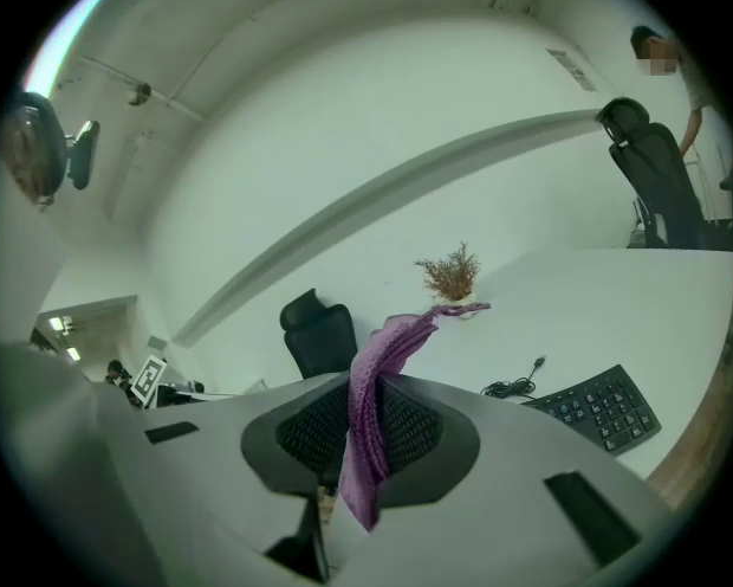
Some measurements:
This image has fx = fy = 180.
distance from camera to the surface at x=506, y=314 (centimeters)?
48.0

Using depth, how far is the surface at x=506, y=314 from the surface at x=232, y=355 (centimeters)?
186.7

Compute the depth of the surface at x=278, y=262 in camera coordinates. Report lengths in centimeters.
108.8

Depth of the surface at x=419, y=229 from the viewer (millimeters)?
920

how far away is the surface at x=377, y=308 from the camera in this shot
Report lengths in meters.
1.032

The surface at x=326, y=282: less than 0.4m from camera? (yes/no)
No.

